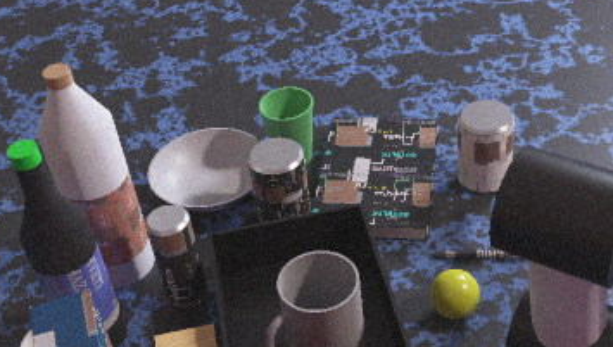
Which of the surface at (132, 149) and the surface at (347, 251) is at the greater distance from the camera? The surface at (132, 149).
I'm trying to figure out if the surface at (360, 144) or the ball located at (455, 294) is closer to the camera. Which? The ball located at (455, 294).
Range to the surface at (608, 321)? Roughly 35.5 inches.
What's the range from the camera to the surface at (351, 280)? Roughly 41.9 inches.
What is the distance between the camera and the surface at (66, 283)? Roughly 40.8 inches.
